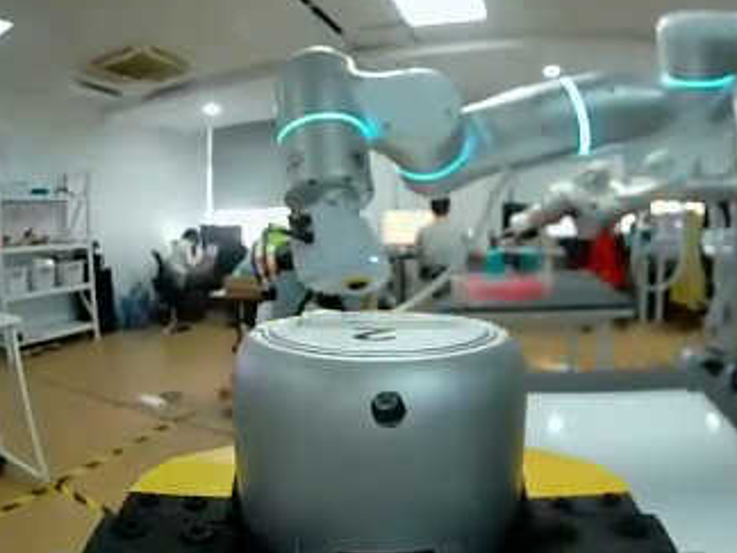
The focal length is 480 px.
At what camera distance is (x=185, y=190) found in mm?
5553

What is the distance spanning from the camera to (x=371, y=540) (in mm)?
67

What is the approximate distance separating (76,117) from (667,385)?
215.89 inches

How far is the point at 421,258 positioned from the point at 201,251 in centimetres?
243.1

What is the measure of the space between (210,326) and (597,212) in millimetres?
4318

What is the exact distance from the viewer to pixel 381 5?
10.018 feet

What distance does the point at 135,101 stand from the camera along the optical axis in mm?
4589

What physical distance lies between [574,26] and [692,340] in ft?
8.680

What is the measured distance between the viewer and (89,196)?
4.375 m

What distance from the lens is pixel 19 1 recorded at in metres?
2.158

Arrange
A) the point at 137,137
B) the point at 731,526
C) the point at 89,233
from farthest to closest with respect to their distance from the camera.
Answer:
the point at 137,137
the point at 89,233
the point at 731,526

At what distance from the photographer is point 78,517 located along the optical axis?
1.426 metres

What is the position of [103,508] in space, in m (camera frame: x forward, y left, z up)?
(1.524, 1.037, -0.921)

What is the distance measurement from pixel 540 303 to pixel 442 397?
5.464 ft

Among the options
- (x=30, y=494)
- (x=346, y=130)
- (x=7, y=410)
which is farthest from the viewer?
(x=7, y=410)

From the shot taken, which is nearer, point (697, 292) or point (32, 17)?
point (32, 17)

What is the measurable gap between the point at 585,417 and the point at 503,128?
0.404 m

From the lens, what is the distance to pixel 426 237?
14.446 feet

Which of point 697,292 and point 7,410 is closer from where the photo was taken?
point 7,410

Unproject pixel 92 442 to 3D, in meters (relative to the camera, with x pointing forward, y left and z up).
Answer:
(2.086, 1.419, -0.872)

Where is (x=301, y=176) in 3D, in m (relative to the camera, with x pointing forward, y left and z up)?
(0.471, 0.067, 0.099)

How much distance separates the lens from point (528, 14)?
3.113 meters

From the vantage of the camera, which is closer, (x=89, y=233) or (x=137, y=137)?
(x=89, y=233)
